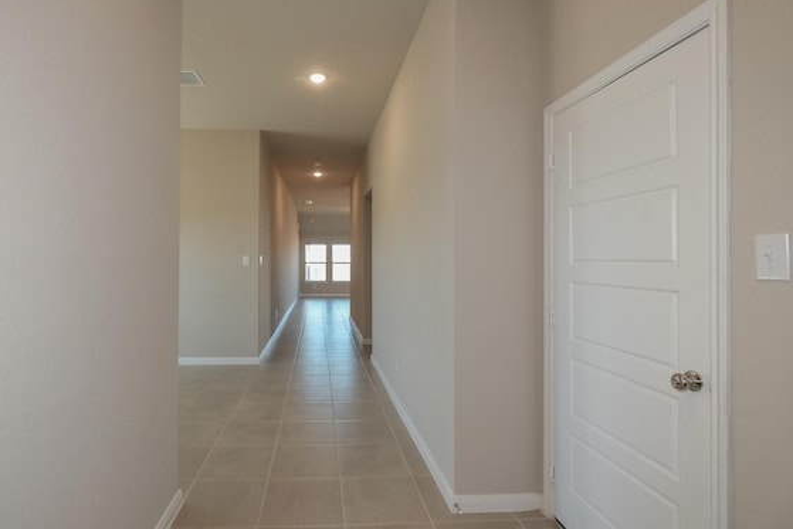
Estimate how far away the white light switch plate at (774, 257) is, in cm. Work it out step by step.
Endpoints: (772, 233), (772, 281)
Actual span: about 12.1 cm
Span in the image = 281 - 233 = 48 px
Focal length: about 430 px
Distance from the camera = focal length * actual span / span in the image = 430 * 12.1 / 48 = 108.4 cm
